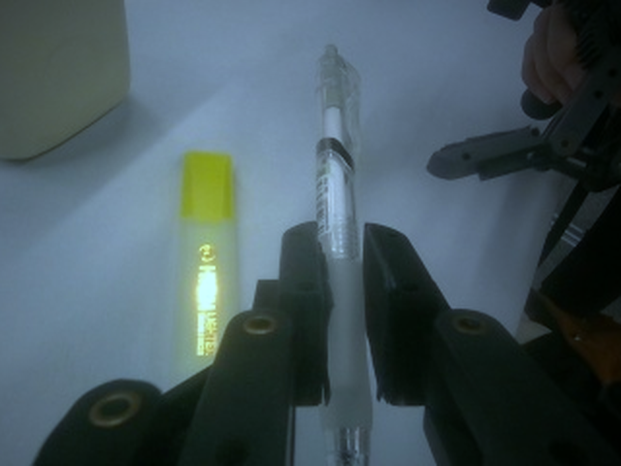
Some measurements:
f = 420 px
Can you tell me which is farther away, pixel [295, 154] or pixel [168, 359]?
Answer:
Pixel [295, 154]
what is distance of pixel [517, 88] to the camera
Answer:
13.3 in
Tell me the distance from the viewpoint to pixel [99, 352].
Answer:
6.2 in
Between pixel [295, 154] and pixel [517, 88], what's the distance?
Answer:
8.4 in
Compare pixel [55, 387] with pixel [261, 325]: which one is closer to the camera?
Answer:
Pixel [261, 325]
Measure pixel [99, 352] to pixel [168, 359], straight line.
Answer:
1.0 in
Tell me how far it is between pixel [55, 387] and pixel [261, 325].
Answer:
4.7 in
